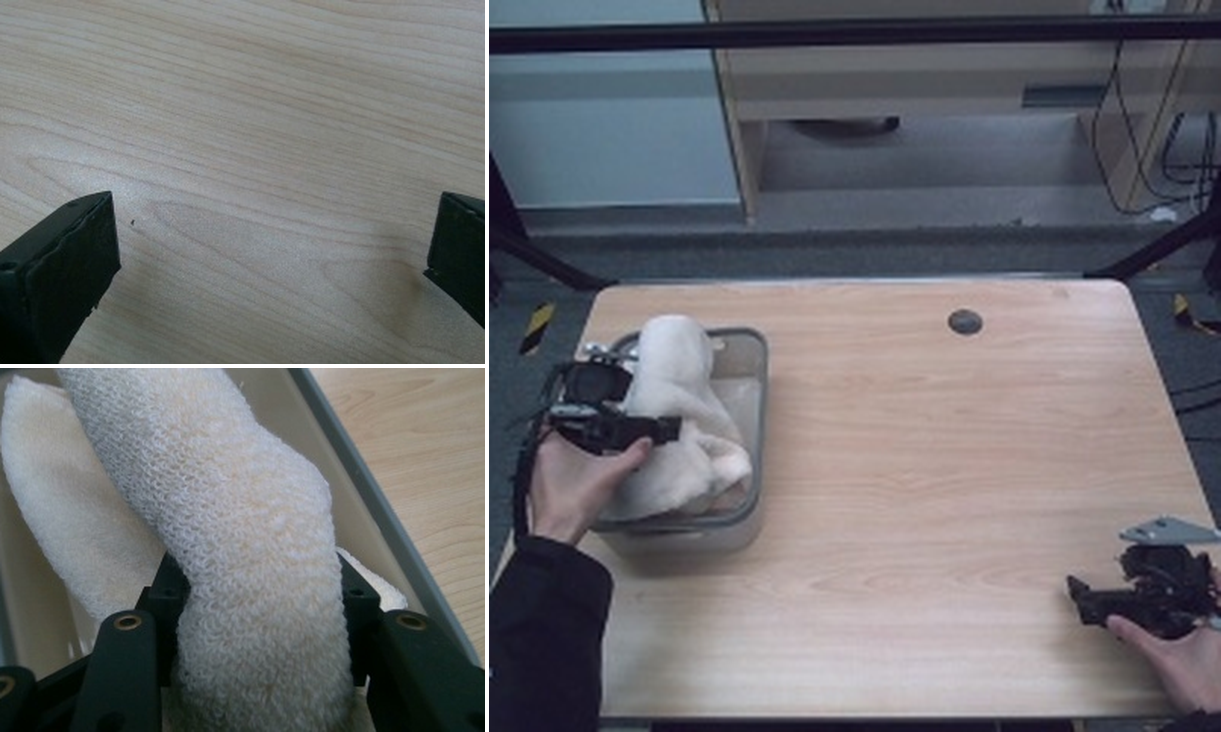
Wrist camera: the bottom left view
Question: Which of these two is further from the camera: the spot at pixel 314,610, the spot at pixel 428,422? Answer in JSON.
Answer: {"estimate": "spot at pixel 428,422"}

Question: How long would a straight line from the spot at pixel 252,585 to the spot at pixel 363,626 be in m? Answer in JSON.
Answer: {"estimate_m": 0.03}

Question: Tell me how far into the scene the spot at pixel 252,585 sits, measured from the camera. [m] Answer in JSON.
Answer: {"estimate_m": 0.07}

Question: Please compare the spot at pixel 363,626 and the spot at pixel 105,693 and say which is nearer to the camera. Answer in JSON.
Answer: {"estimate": "spot at pixel 105,693"}

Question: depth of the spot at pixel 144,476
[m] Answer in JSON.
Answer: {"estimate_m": 0.08}

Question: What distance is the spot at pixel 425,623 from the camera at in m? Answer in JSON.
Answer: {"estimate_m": 0.08}

